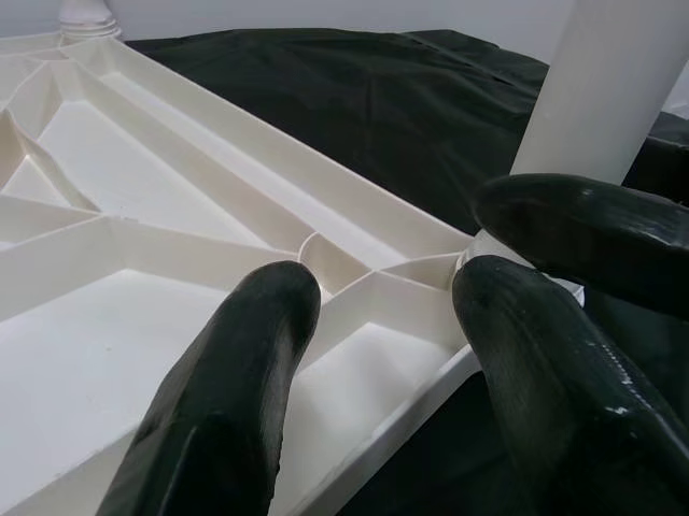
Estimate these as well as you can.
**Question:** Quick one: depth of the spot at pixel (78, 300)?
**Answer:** Around 0.187 m

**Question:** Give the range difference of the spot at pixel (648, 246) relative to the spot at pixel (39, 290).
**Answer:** Around -0.089 m

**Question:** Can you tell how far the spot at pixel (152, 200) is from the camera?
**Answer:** Around 0.250 m

